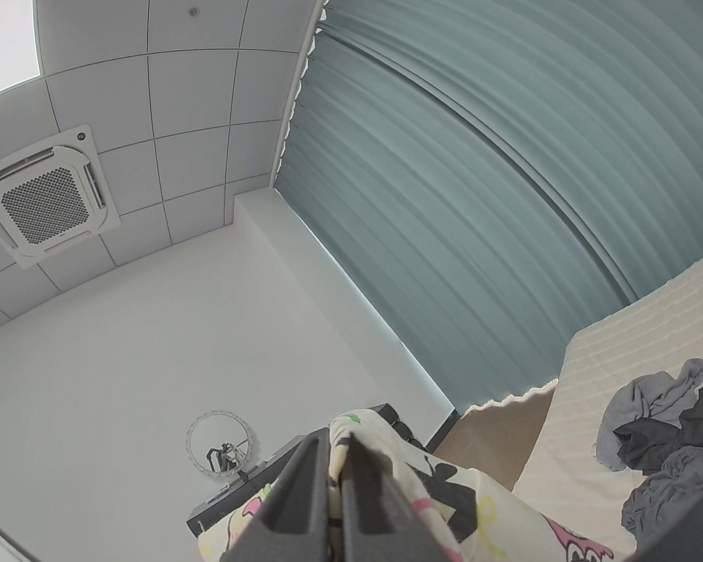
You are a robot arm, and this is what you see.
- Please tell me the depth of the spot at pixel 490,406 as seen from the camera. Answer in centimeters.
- About 192.5 cm
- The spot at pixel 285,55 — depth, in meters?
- About 1.643 m
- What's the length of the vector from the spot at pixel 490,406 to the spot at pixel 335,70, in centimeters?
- About 281.1 cm
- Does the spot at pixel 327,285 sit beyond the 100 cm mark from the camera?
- Yes
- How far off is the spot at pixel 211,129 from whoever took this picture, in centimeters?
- About 175.5 cm
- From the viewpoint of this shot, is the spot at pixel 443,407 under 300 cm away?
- Yes
